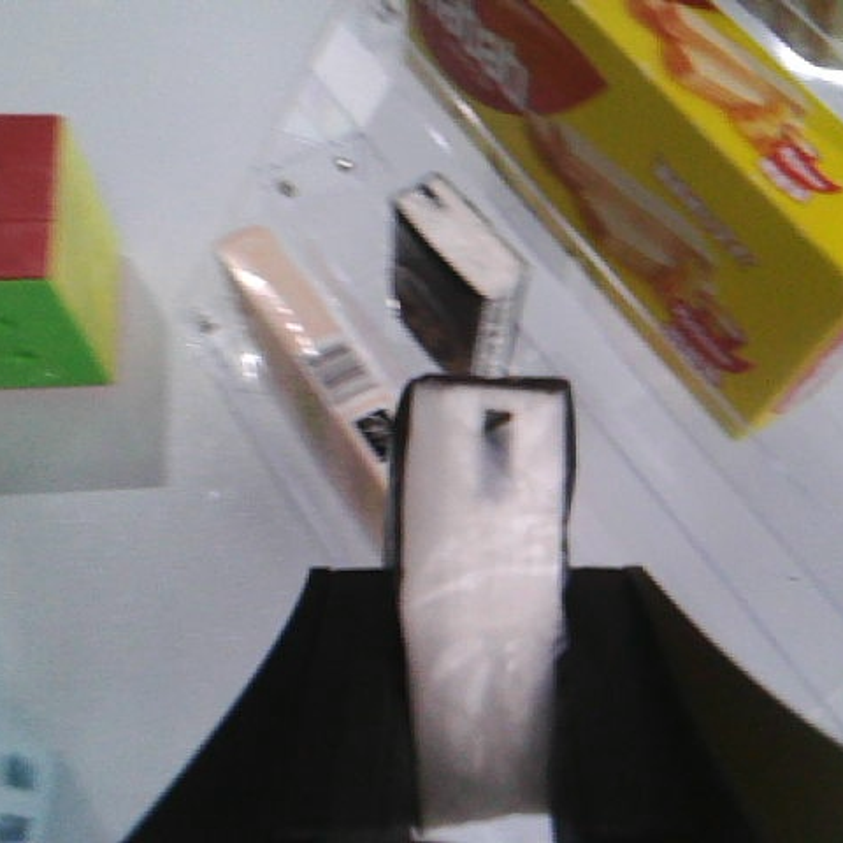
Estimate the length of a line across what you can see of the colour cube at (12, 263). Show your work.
Real size ~ 12.4 cm
Endpoints: (12, 115), (12, 387)
Size in pixels = 387 - 115 = 272 px
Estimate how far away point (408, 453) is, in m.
0.101
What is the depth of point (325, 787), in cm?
7.3
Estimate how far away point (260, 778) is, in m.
0.075
